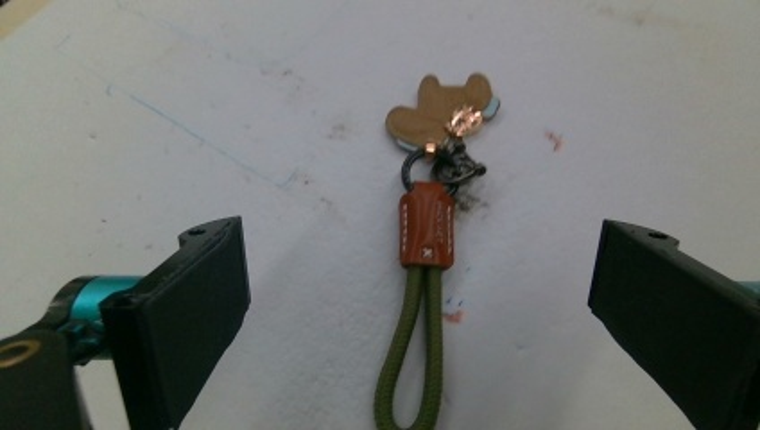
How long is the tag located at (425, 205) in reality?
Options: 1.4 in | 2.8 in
1.4 in
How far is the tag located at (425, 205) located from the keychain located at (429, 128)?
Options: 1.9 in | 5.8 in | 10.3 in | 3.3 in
1.9 in
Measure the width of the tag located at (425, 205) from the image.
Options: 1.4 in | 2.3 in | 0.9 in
0.9 in
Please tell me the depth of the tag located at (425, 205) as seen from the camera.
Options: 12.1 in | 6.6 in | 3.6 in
6.6 in
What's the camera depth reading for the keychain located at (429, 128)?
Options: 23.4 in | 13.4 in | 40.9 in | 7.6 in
7.6 in
